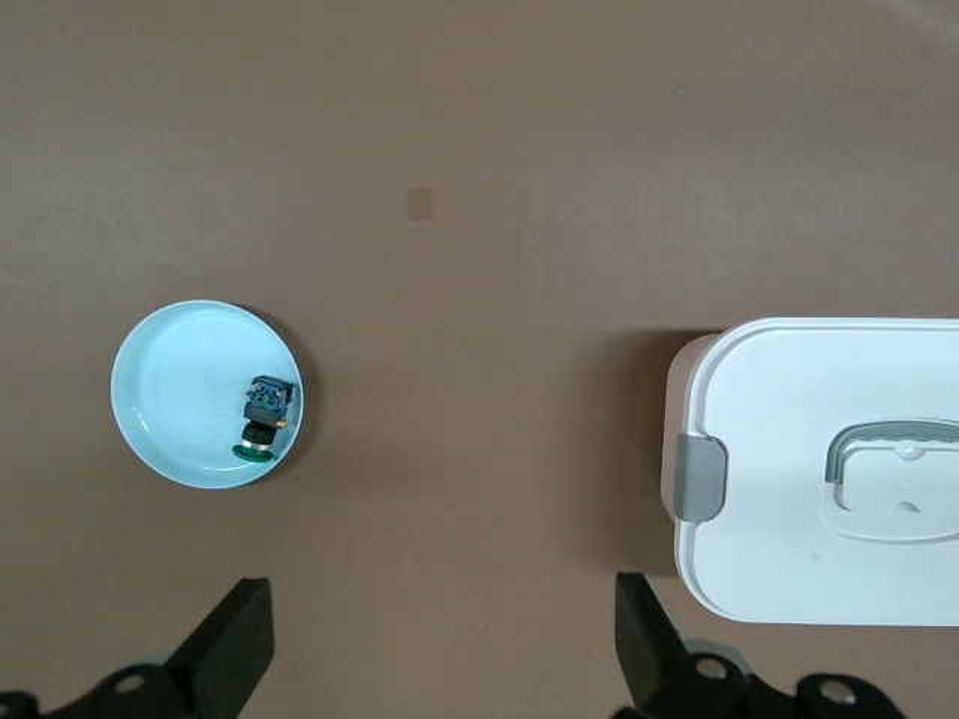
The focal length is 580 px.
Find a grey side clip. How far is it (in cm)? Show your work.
Position in the image: (699, 477)
Edge pixels: (696, 523), (702, 437)
Size in the image = sqrt((702 - 696)^2 + (523 - 437)^2) = 86 px
Actual size: about 6.5 cm
Depth = focal length * actual size / size in the image = 580 * 6.5 / 86 = 43.8 cm
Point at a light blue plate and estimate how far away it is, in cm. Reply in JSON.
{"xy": [164, 403], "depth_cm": 57.4}
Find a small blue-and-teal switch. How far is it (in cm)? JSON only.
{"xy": [265, 415], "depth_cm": 54.4}
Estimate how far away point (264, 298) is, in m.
0.56
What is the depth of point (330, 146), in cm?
54.3
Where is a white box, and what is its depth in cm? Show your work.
Position in the image: (779, 450)
Edge pixels: (809, 318), (809, 623)
Size in the image = 623 - 318 = 305 px
Actual size: about 23.8 cm
Depth = focal length * actual size / size in the image = 580 * 23.8 / 305 = 45.3 cm
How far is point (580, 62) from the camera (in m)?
0.53
